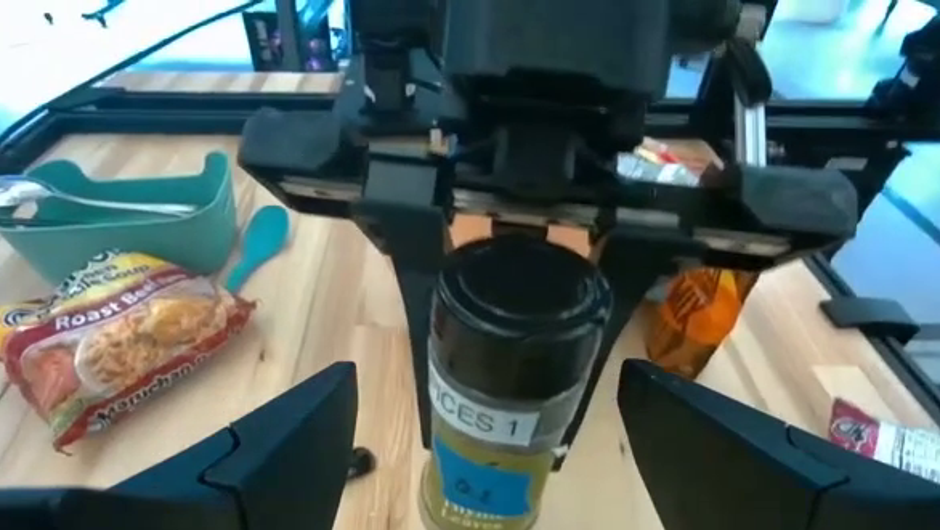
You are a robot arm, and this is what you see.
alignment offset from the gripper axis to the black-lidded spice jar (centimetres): right: 0.5, then down: 0.9
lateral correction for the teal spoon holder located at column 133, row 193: left
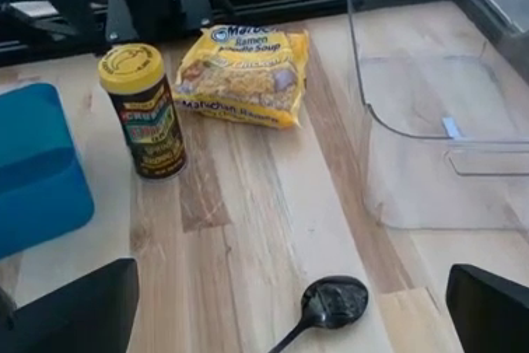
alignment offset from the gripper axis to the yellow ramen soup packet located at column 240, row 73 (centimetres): left: 2.4, then up: 2.0
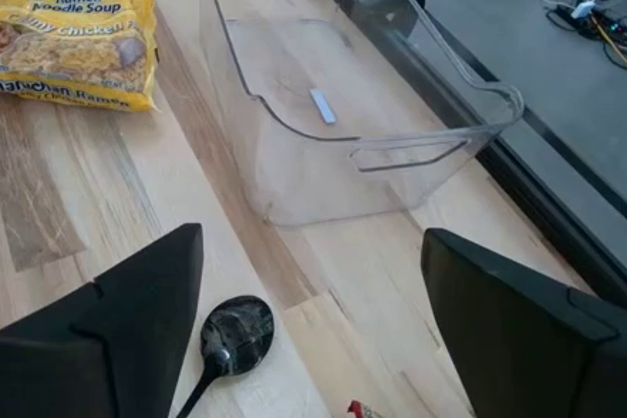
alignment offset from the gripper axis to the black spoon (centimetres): left: 3.5, then down: 12.5
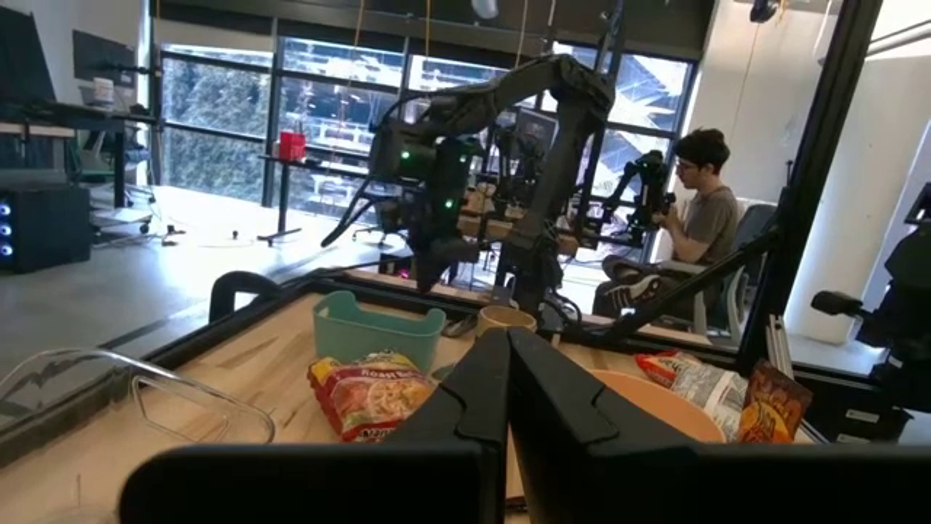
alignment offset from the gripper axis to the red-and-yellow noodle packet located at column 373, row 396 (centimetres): left: 9.5, then down: 19.4
